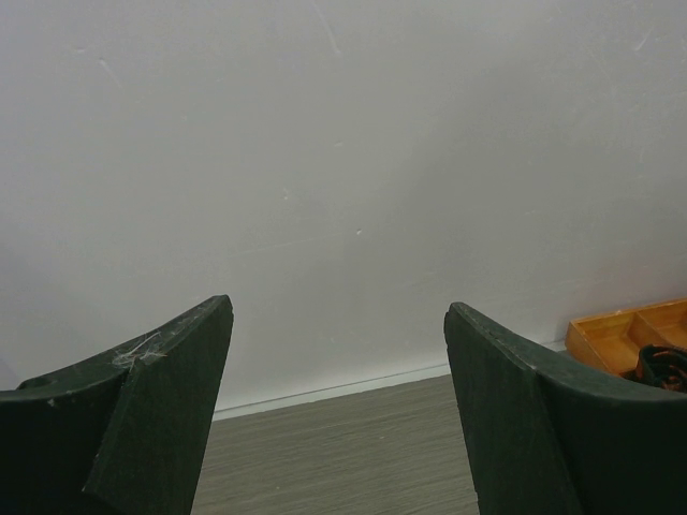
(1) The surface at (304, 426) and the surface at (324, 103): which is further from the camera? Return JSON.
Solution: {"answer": "surface at (304, 426)"}
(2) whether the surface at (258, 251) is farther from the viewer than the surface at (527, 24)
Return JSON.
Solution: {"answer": true}
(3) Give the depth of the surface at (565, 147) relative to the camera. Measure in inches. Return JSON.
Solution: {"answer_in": 17.0}
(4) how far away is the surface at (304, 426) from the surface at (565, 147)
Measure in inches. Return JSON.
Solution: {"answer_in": 17.5}
